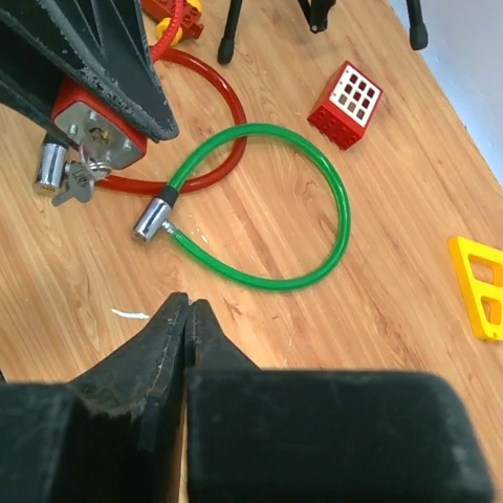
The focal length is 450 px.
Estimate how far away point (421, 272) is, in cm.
54.6
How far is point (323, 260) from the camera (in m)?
0.492
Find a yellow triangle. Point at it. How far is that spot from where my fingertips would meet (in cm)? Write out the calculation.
Where the fingertips would meet: pixel (188, 303), depth ≈ 14.9 cm
Yellow triangle: pixel (483, 292), depth ≈ 55.6 cm
Ahead = object depth − fingertip depth = 55.6 − 14.9 = 40.7 cm
Right of the fingertips ≈ 35.2 cm
Down from the fingertips ≈ 3.7 cm
Straight-line distance = √(ahead² + right² + down²) = √(40.7² + 35.2² + 3.7²) = 53.9 cm
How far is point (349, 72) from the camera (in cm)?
55.8
